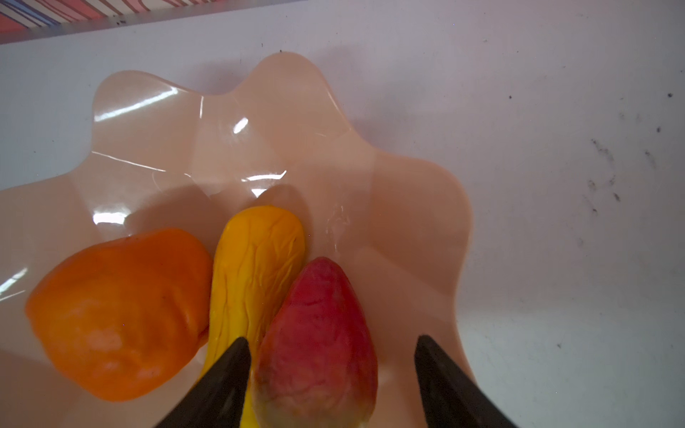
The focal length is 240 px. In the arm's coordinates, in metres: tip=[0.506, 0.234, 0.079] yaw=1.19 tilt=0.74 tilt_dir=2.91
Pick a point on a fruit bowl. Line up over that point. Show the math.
Fruit bowl: at (193, 156)
Spot straight below the gripper: (326, 350)
Error right in the picture ≈ -0.088 m
Error up in the picture ≈ 0.096 m
Picture right, in the arm's axes = (cos(yaw), sin(yaw)) = (cos(1.19), sin(1.19)) = (0.372, 0.928)
Picture up, in the arm's axes = (-sin(yaw), cos(yaw)) = (-0.928, 0.372)
Move = error right × picture right + error up × picture up = -0.088 × (0.372, 0.928) + 0.096 × (-0.928, 0.372) = (-0.122, -0.046) m
Goal = tip + move = (0.506, 0.234) + (-0.122, -0.046) = (0.384, 0.188) m
Distance to move = √((-0.122)² + (-0.046)²) = 0.130 m
Lined up to begin with (within 0.02 m)? 0.130 ≥ 0.02, so no
